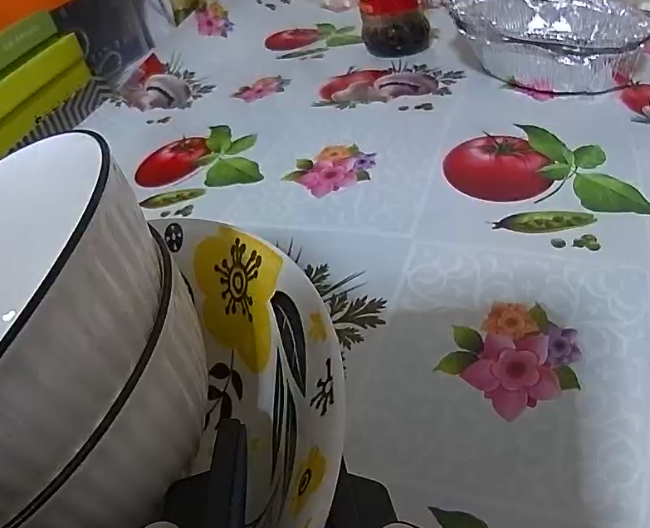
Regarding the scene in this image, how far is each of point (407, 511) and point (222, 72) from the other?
1.554 ft

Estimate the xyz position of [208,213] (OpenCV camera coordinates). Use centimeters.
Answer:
(-7.4, -3.3, 32.1)

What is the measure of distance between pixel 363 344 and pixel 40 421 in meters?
0.16

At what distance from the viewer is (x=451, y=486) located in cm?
16.4

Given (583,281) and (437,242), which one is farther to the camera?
(437,242)

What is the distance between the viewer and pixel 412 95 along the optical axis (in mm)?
375

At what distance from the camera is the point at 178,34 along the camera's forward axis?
50.8 cm

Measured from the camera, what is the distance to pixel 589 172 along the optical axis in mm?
268

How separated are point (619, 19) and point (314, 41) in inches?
12.64

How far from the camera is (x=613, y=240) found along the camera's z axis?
0.748 feet

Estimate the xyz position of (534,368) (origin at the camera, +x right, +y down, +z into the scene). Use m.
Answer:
(0.085, 0.040, 0.190)

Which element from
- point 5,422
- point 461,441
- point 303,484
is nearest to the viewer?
point 5,422

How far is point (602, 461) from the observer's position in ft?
0.51

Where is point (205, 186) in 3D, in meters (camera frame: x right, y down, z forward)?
(-0.082, -0.055, 0.347)

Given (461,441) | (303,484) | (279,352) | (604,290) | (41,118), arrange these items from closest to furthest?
(303,484) → (279,352) → (461,441) → (604,290) → (41,118)

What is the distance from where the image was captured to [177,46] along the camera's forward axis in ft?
1.66

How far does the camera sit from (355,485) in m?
0.09

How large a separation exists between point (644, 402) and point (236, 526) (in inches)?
6.55

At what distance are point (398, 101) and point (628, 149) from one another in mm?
173

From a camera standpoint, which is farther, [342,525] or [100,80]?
[100,80]

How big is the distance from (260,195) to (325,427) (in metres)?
0.24

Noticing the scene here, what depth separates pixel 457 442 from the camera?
6.92 inches
